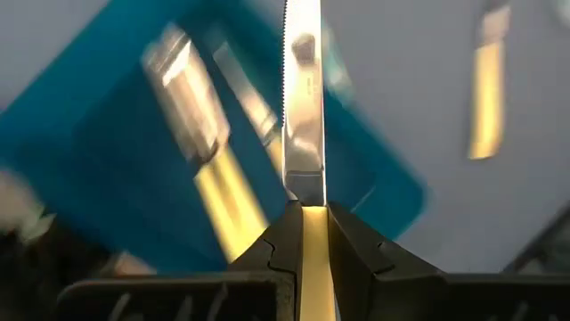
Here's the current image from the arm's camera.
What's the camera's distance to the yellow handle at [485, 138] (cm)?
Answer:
29.6 centimeters.
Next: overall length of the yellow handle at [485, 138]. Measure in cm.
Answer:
11.4 centimeters.
